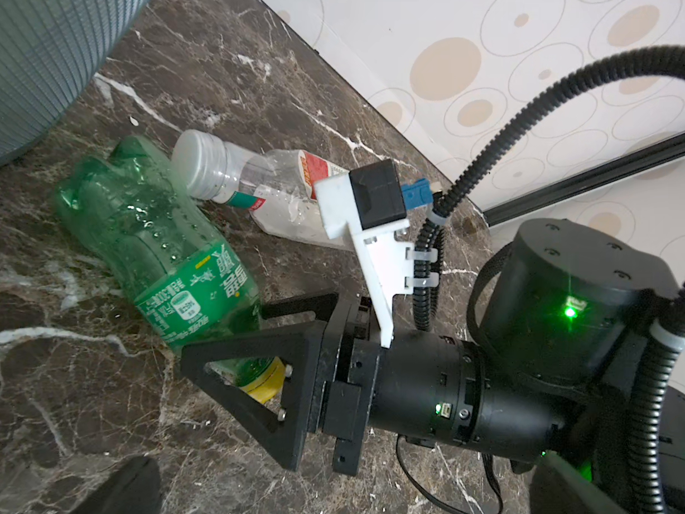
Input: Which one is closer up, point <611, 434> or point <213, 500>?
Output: point <611, 434>
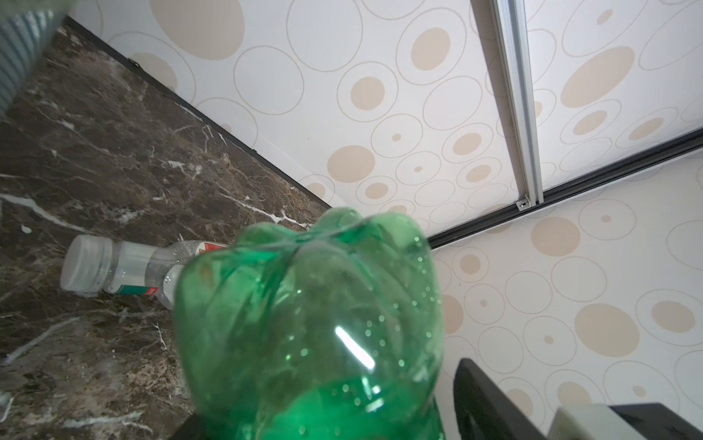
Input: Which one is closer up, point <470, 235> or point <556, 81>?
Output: point <556, 81>
